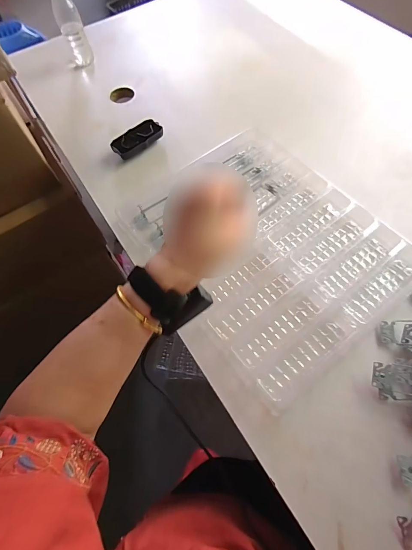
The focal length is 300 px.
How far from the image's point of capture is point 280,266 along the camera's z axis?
0.50m

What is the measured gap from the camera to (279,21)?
842 mm

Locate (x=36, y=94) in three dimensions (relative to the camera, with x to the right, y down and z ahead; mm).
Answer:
(-396, -421, 734)

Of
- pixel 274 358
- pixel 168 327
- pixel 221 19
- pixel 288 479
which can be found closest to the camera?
pixel 168 327

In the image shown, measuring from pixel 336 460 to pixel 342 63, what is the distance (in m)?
0.81

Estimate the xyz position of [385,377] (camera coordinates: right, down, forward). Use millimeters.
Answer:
(238, 136, 392)

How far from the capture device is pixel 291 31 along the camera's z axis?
2.672ft

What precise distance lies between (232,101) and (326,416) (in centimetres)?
65.9

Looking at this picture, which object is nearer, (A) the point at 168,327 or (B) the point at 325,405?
(A) the point at 168,327

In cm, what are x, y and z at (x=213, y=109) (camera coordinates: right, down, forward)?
(1.8, -36.6, 68.3)

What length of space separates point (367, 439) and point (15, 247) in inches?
33.47

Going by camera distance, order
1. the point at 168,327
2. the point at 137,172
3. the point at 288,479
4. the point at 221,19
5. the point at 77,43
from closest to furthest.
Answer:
the point at 168,327, the point at 288,479, the point at 137,172, the point at 77,43, the point at 221,19

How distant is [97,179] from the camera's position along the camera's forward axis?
614 mm

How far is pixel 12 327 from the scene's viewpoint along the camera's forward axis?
0.99 meters

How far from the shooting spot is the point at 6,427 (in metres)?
0.26

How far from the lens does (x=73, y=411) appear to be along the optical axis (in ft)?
0.99

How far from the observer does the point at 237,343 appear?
17.61 inches

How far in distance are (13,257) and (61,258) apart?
0.11 meters

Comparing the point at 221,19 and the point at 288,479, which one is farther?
the point at 221,19

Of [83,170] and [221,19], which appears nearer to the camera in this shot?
[83,170]

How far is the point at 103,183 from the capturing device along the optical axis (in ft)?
1.99

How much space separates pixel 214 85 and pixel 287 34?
0.910 feet

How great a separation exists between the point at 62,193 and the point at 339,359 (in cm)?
68.5
